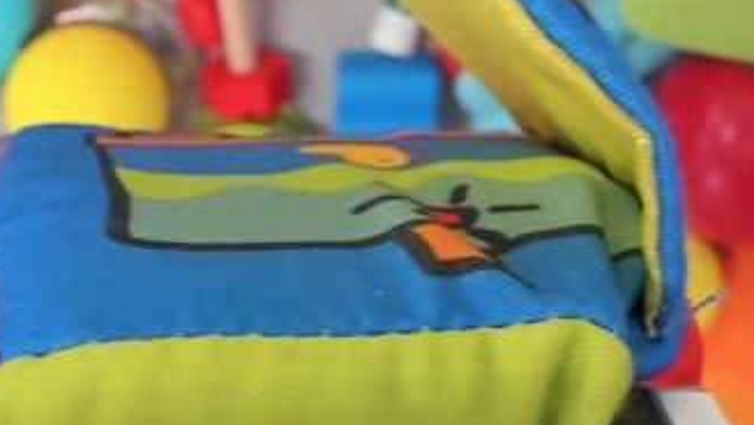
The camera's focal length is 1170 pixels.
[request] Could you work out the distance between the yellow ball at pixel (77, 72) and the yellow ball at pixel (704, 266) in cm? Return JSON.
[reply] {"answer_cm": 25.8}
